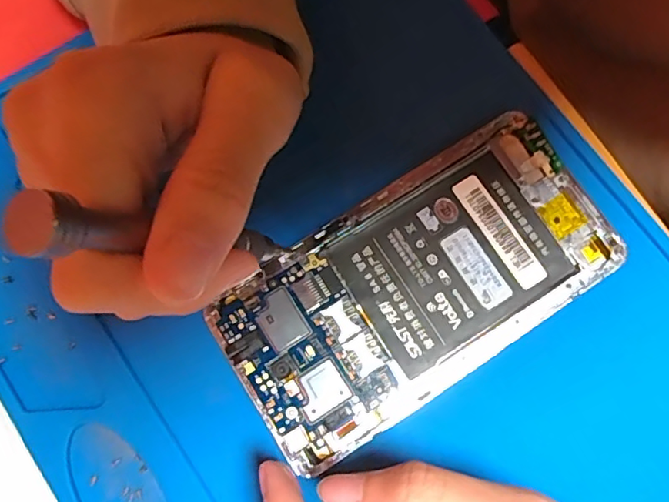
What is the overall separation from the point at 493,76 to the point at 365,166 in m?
0.07

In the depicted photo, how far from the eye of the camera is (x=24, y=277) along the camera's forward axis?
0.20 m

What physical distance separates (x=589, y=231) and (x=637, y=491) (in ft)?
0.30

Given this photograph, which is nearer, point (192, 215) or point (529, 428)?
point (192, 215)

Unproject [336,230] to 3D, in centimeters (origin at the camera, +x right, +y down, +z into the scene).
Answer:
(0.1, -0.7, 19.9)

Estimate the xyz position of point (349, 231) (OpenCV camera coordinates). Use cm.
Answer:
(0.5, -0.7, 19.9)

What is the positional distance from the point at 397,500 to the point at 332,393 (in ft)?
0.15

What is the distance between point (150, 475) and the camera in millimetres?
185

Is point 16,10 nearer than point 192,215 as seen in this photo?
No

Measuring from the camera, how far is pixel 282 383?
0.605 ft

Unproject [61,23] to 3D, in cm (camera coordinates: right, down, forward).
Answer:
(-11.1, -9.3, 22.2)

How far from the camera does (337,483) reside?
0.15 meters

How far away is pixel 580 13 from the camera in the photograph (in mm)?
338

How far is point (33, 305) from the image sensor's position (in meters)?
0.20

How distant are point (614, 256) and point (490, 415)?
0.07 meters

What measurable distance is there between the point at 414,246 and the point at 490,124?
0.06 m

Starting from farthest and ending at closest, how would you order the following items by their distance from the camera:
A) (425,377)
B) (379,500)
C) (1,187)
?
(1,187) → (425,377) → (379,500)

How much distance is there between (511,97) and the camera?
0.21 meters

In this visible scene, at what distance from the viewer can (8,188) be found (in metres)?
0.21

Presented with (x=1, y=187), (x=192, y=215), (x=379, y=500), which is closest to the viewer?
(x=192, y=215)

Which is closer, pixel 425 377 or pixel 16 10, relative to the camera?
pixel 425 377

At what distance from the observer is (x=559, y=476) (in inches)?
7.38

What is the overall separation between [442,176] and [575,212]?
0.05 meters
